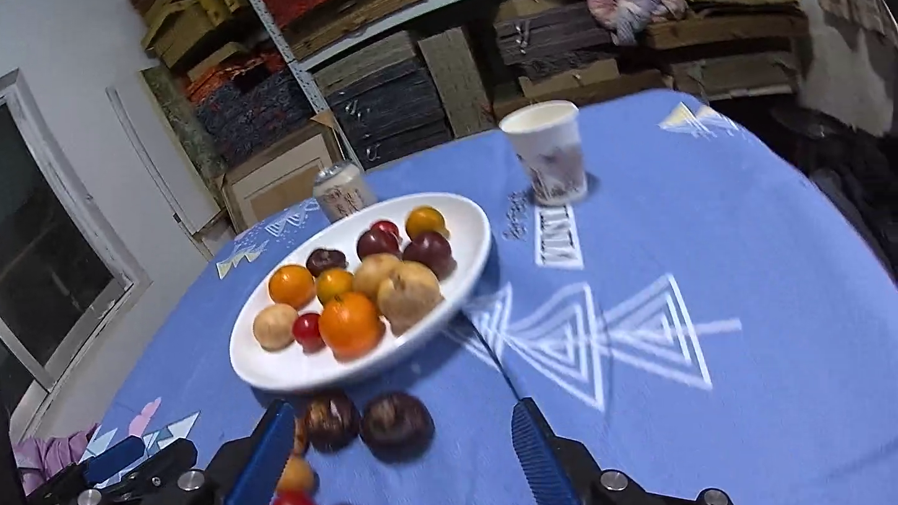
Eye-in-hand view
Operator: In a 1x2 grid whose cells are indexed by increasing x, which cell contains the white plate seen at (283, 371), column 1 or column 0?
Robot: column 0
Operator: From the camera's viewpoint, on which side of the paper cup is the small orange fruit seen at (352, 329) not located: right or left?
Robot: right
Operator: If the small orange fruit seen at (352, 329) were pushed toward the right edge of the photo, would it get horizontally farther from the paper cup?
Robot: no
